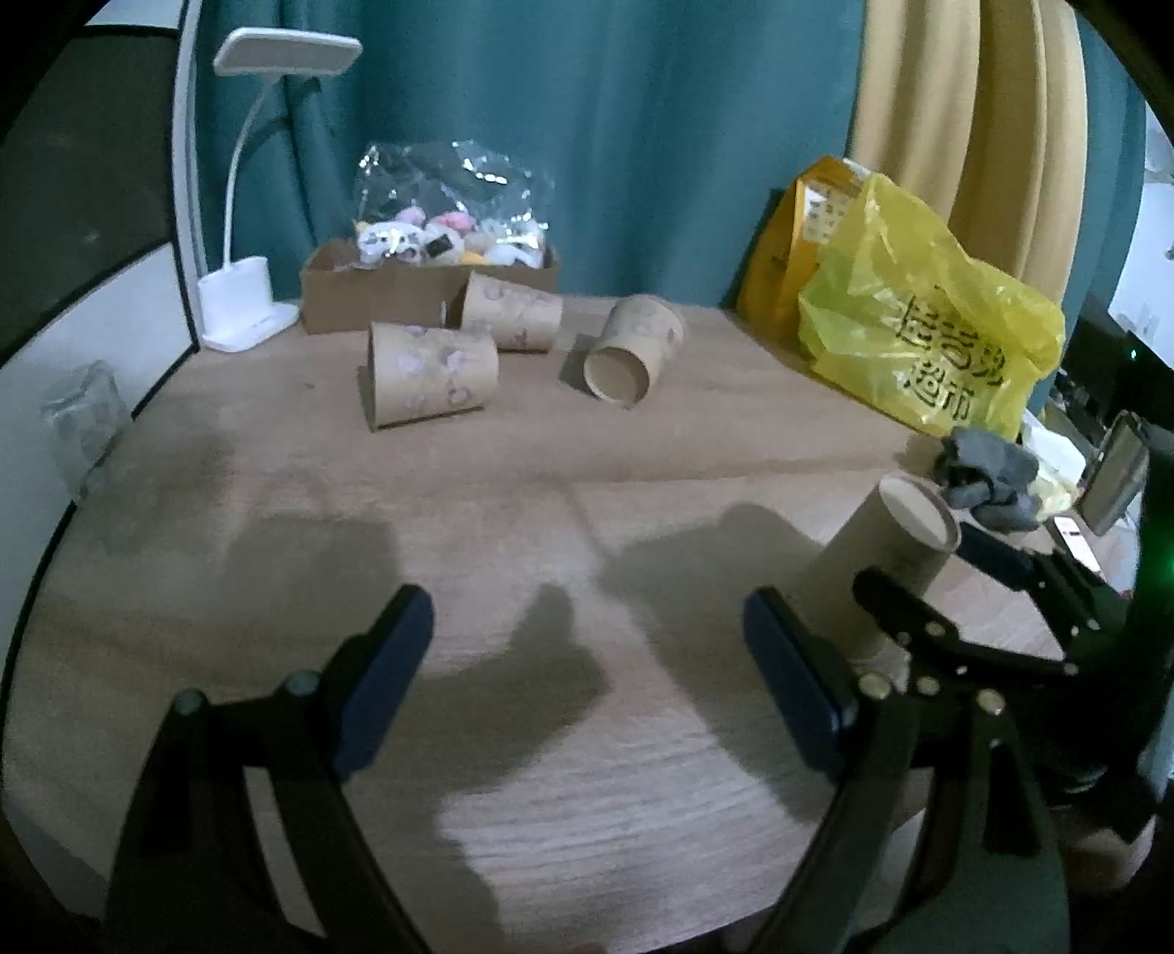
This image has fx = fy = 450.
x, y, z in mm of the white desk lamp relative to the camera (x right, y down, z forward)?

(-362, -170, 351)

Give the 3D coordinates of the plain brown paper cup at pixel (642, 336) relative to the camera origin, in mm, with the axis convention x right, y down, z forward.

(43, -106, 324)

